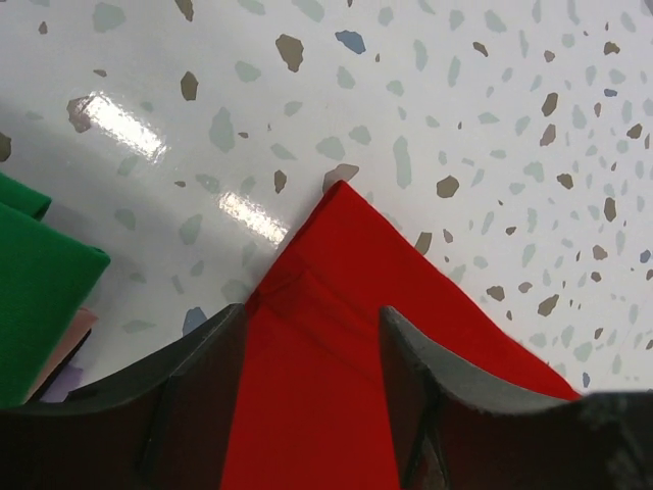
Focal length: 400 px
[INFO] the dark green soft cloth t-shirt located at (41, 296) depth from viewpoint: 121 millimetres.
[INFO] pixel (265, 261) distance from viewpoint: 224 millimetres.
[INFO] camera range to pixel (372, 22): 233 millimetres.
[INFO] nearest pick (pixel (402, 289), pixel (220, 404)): Pixel (220, 404).
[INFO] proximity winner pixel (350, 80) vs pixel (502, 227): Pixel (350, 80).
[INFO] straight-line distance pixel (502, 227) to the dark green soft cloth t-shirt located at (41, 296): 274 millimetres.
